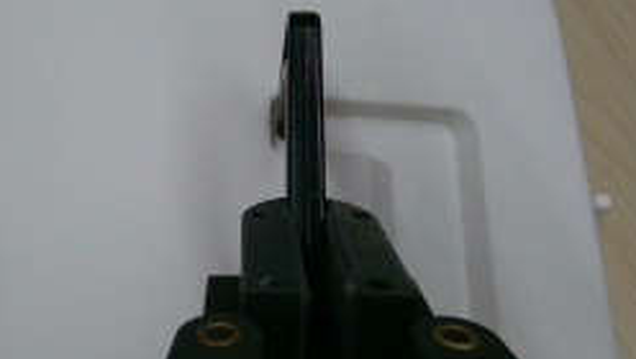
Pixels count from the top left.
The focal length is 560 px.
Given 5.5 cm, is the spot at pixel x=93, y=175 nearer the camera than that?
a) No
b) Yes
a) No
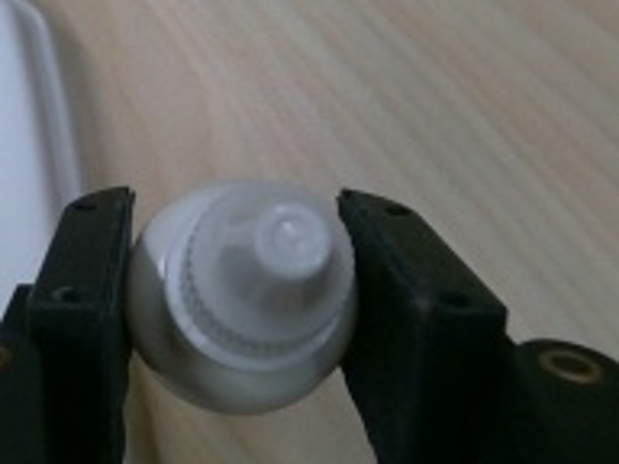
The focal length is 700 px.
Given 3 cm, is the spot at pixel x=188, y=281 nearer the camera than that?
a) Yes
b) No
b) No
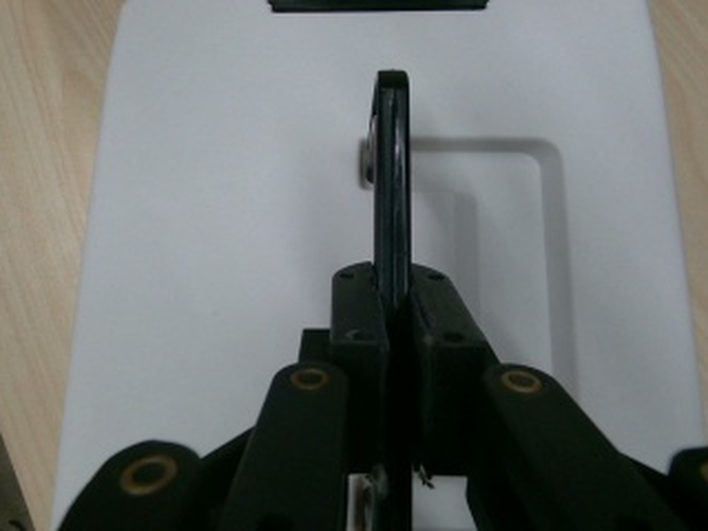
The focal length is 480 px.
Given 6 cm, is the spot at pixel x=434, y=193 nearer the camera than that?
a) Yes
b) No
b) No
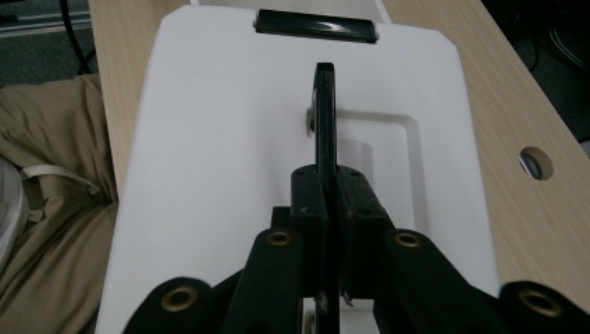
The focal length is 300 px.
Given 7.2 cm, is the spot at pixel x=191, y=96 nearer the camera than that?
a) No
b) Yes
a) No
